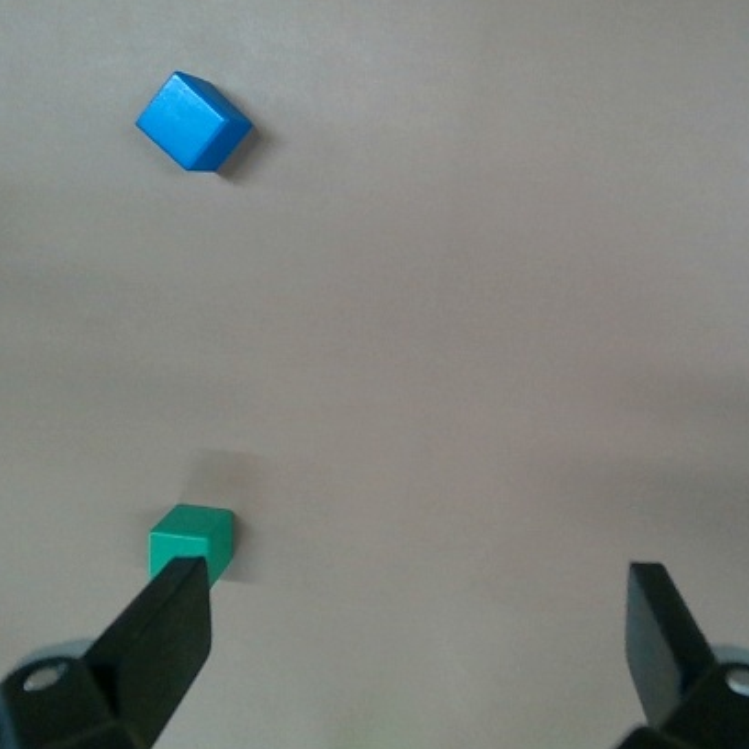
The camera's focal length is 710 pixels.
What's the range from the camera to the blue block located at (197, 125)? -> 19.4 in
Find the gripper displacement, left-right and up-down in the camera view, that aligns it with the blue block located at (197, 125). -> 7.0 in left, 6.1 in up
